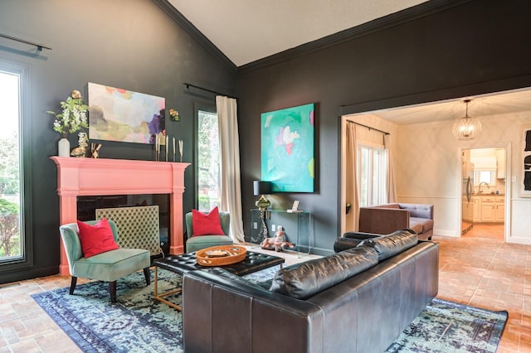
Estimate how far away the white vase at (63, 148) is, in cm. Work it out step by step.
Endpoints: (63, 137), (63, 157)
Actual size ≈ 25.4 cm
Apparent size = 157 − 137 = 20 px
Focal length ≈ 310 px
Distance = focal length × actual size ÷ apparent size = 310 × 25.4 ÷ 20 = 393.7 cm
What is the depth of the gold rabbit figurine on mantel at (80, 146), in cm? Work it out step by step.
Endpoints: (82, 131), (77, 157)
Actual size ≈ 36.1 cm
Apparent size = √((82 − 77)² + (157 − 131)²) = 26 px
Distance = focal length × actual size ÷ apparent size = 310 × 36.1 ÷ 26 = 430.4 cm
